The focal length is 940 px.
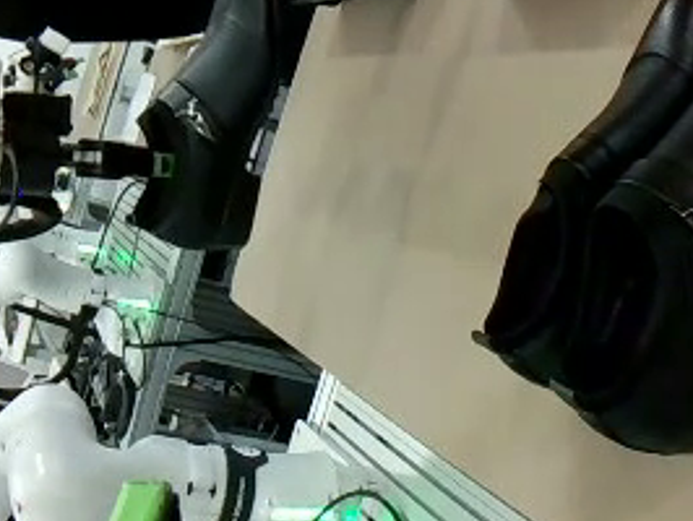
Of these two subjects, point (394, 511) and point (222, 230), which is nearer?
point (222, 230)

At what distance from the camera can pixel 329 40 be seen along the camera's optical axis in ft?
3.851

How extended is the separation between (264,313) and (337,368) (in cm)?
22.7

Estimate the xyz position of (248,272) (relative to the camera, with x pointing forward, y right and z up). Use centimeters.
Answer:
(121.7, -12.7, -1.5)

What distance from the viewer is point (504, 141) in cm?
76.0

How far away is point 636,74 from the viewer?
0.553 meters

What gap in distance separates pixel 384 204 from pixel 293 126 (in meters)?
0.327

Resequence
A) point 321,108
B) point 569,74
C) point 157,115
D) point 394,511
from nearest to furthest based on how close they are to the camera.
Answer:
point 569,74, point 157,115, point 394,511, point 321,108

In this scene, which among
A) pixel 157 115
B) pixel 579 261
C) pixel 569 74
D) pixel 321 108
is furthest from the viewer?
pixel 321 108

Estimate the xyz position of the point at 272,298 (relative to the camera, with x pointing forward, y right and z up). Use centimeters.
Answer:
(111.9, -8.9, -4.5)

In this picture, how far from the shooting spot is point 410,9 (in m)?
0.990

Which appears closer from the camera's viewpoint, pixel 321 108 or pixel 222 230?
pixel 222 230

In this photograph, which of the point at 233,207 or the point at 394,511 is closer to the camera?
the point at 233,207

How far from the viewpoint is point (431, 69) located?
90.5 cm

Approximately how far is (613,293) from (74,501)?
69.6 cm

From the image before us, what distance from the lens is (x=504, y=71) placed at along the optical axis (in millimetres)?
787

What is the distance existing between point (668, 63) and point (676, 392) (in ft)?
0.669

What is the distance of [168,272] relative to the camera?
2.161m

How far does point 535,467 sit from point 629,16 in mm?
329

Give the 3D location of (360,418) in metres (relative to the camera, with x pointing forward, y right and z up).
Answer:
(1.139, 0.016, -0.192)

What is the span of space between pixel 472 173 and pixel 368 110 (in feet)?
0.825

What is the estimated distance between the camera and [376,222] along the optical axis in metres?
0.927

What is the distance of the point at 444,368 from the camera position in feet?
2.471
